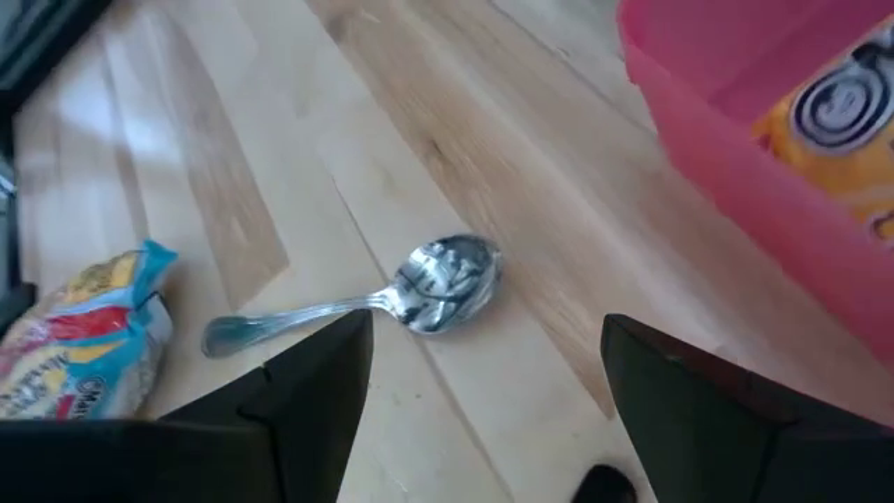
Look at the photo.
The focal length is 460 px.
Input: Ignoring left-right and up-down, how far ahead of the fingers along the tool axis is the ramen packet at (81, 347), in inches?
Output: 3.8 inches.
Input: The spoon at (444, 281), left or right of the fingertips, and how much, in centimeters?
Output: Best guess: 1.2 centimeters left.
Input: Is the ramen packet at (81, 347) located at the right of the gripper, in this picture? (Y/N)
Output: N.
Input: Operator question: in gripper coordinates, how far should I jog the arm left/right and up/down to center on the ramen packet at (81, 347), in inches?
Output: It's 7.6 inches left and 2.7 inches down in the gripper's frame.
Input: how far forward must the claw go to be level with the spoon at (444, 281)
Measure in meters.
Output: Something like 0.064 meters.
